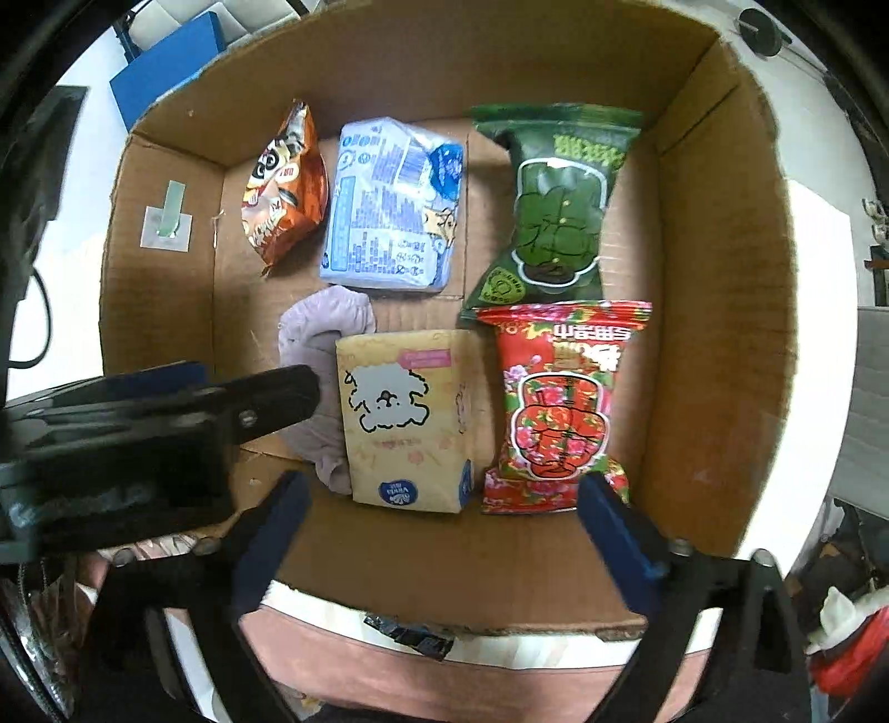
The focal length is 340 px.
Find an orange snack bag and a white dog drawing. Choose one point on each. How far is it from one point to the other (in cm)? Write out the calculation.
Orange snack bag: pixel (285, 197), depth ~ 13.8 cm
White dog drawing: pixel (387, 390), depth ~ 15.3 cm
Offset in the image plane ~ 10.7 cm
Depth offset = 15.3 - 13.8 = 1.5 cm
Straight-line distance = sqrt(offset in the image plane**2 + depth offset**2) = sqrt(10.7**2 + 1.5**2) = 10.8 cm
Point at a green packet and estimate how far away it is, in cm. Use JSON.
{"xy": [566, 149], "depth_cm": 10.9}
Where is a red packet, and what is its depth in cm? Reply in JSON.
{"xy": [554, 342], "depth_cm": 14.5}
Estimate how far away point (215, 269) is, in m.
0.20
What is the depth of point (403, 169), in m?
0.14
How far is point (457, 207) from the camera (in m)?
0.15
